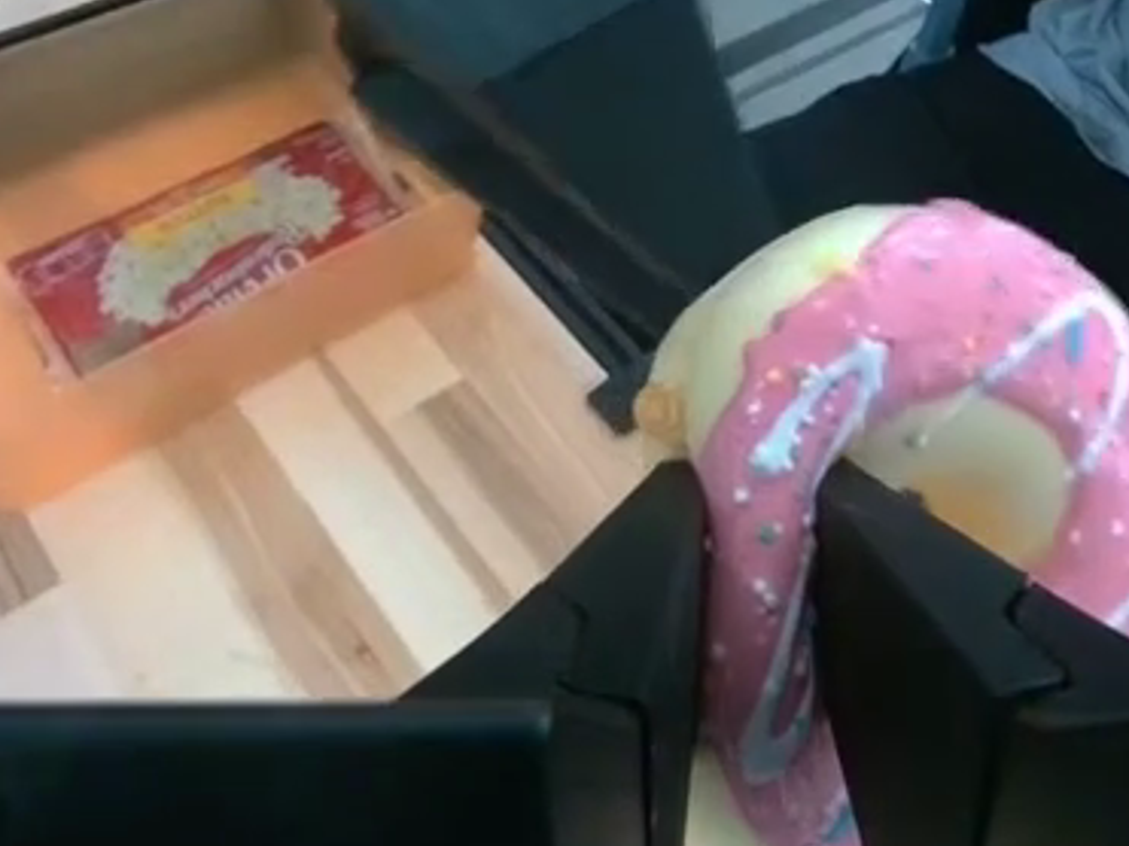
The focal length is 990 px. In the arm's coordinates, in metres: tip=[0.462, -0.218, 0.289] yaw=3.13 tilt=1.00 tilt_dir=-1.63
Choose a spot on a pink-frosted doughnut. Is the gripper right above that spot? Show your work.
Pink-frosted doughnut: pixel (963, 308)
Going straight down, the gripper lands at: (760, 501)
Error right in the picture ≈ 0.019 m
Error up in the picture ≈ 0.013 m
Picture right, in the arm's axes = (cos(yaw), sin(yaw)) = (cos(3.13), sin(3.13)) = (-1.000, 0.012)
Picture up, in the arm's axes = (-sin(yaw), cos(yaw)) = (-0.012, -1.000)
Move = error right · picture right + error up · picture up = 0.019 · (-1.000, 0.012) + 0.013 · (-0.012, -1.000) = (-0.019, -0.013) m
Target = tip + move = (0.462, -0.218) + (-0.019, -0.013) = (0.443, -0.231) m
Length of the move = √((-0.019)² + (-0.013)²) = 0.023 m
Lined up (within 0.02 m)? 0.023 ≥ 0.02, so no
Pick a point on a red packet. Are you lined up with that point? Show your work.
Red packet: pixel (199, 244)
Going straight down, the gripper lands at: (760, 501)
Error right in the picture ≈ -0.212 m
Error up in the picture ≈ 0.260 m
Picture right, in the arm's axes = (cos(yaw), sin(yaw)) = (cos(3.13), sin(3.13)) = (-1.000, 0.012)
Picture up, in the arm's axes = (-sin(yaw), cos(yaw)) = (-0.012, -1.000)
Move = error right · picture right + error up · picture up = -0.212 · (-1.000, 0.012) + 0.260 · (-0.012, -1.000) = (0.209, -0.263) m
Target = tip + move = (0.462, -0.218) + (0.209, -0.263) = (0.671, -0.481) m
Length of the move = √(0.209² + (-0.263)²) = 0.336 m
Lined up (within 0.02 m)? 0.336 ≥ 0.02, so no
